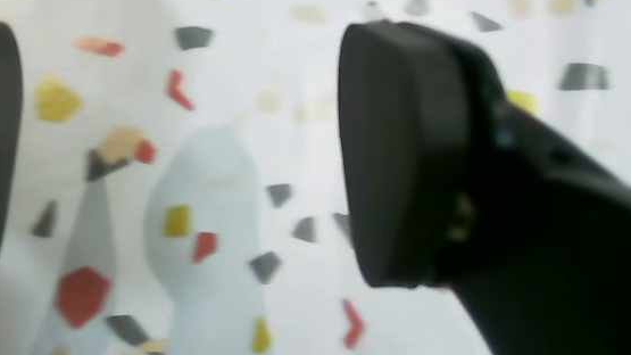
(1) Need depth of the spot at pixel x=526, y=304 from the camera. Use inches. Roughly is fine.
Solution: 3 in
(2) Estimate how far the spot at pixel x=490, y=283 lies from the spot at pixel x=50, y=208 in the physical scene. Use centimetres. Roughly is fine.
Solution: 11 cm
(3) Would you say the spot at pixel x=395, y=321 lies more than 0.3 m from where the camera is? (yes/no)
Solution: No
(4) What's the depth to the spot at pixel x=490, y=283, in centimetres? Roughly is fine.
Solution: 9 cm
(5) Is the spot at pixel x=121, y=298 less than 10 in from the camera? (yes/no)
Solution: Yes
